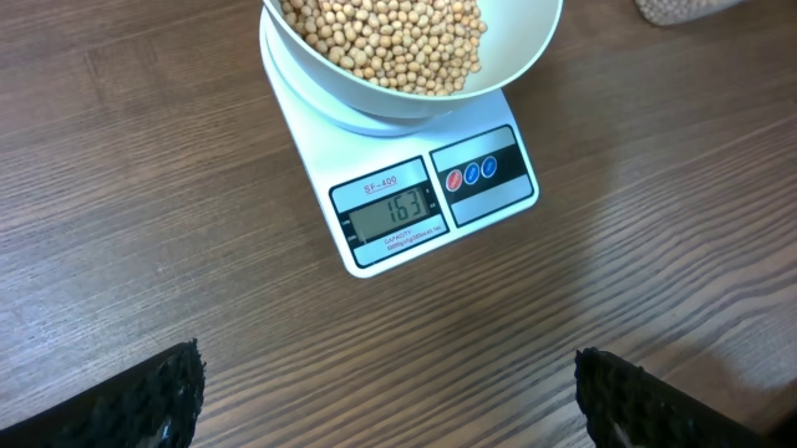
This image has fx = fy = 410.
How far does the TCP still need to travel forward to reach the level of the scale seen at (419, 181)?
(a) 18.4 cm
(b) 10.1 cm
(a) 18.4 cm

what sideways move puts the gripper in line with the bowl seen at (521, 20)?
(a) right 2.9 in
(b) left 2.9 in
(a) right 2.9 in

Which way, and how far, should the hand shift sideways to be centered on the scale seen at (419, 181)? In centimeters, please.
right 1.3 cm

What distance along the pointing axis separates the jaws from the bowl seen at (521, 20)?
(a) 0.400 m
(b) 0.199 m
(b) 0.199 m

